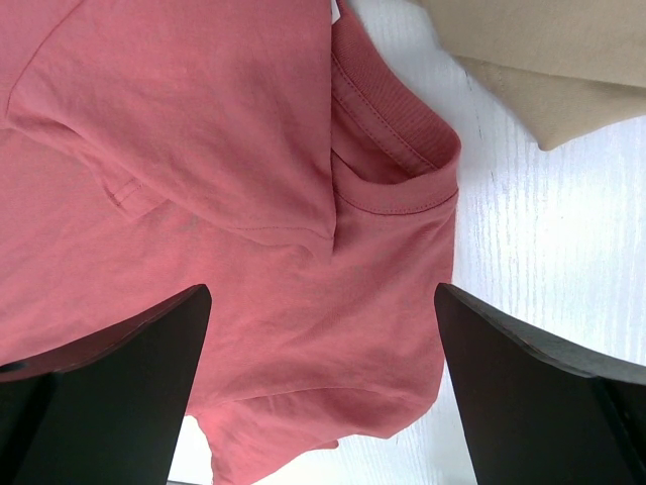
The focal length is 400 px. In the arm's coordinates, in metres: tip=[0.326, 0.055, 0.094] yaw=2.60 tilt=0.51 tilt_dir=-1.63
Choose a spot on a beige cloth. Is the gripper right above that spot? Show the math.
Beige cloth: pixel (563, 61)
Going straight down, the gripper lands at: (354, 229)
Gap right in the picture: about 0.082 m
Gap up in the picture: about 0.081 m
Picture right, in the arm's axes = (cos(yaw), sin(yaw)) = (cos(2.60), sin(2.60)) = (-0.857, 0.516)
Picture up, in the arm's axes = (-sin(yaw), cos(yaw)) = (-0.516, -0.857)
Move = gap right * picture right + gap up * picture up = 0.082 * (-0.857, 0.516) + 0.081 * (-0.516, -0.857) = (-0.112, -0.027) m
Goal = tip + move = (0.326, 0.055) + (-0.112, -0.027) = (0.214, 0.028) m
Length of the move = sqrt((-0.112)^2 + (-0.027)^2) = 0.115 m
Lined up (within 0.02 m)? 0.115 >= 0.02, so no
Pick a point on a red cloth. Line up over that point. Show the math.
Red cloth: pixel (192, 105)
Going straight down, the gripper lands at: (354, 229)
Gap right in the picture: about -0.086 m
Gap up in the picture: about 0.061 m
Picture right, in the arm's axes = (cos(yaw), sin(yaw)) = (cos(2.60), sin(2.60)) = (-0.857, 0.516)
Picture up, in the arm's axes = (-sin(yaw), cos(yaw)) = (-0.516, -0.857)
Move = gap right * picture right + gap up * picture up = -0.086 * (-0.857, 0.516) + 0.061 * (-0.516, -0.857) = (0.042, -0.097) m
Goal = tip + move = (0.326, 0.055) + (0.042, -0.097) = (0.368, -0.042) m
Length of the move = sqrt(0.042^2 + (-0.097)^2) = 0.106 m
Already lined up (within 0.02 m)? 0.106 >= 0.02, so no
